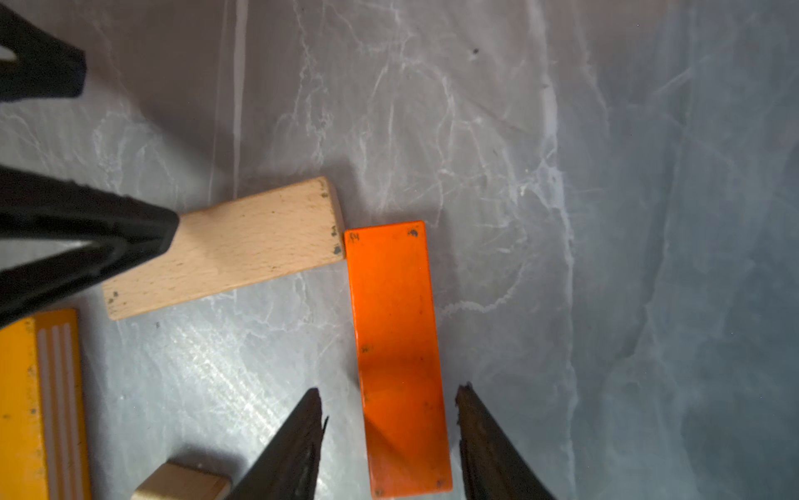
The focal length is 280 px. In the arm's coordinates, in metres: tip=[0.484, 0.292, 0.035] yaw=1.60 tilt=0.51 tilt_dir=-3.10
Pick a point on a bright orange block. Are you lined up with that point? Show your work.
Bright orange block: at (396, 346)
Spot straight below the gripper: (392, 398)
Offset right in the picture ≈ 0.001 m
Offset up in the picture ≈ 0.017 m
Picture right, in the arm's axes = (cos(yaw), sin(yaw)) = (cos(1.60), sin(1.60)) = (-0.029, 1.000)
Picture up, in the arm's axes = (-sin(yaw), cos(yaw)) = (-1.000, -0.029)
Move = offset right × picture right + offset up × picture up = 0.001 × (-0.029, 1.000) + 0.017 × (-1.000, -0.029) = (-0.017, 0.001) m
Goal = tip + move = (0.484, 0.292) + (-0.017, 0.001) = (0.467, 0.293) m
Length of the move = √((-0.017)² + 0.001²) = 0.017 m
Lined up (within 0.02 m)? 0.017 < 0.02, so yes
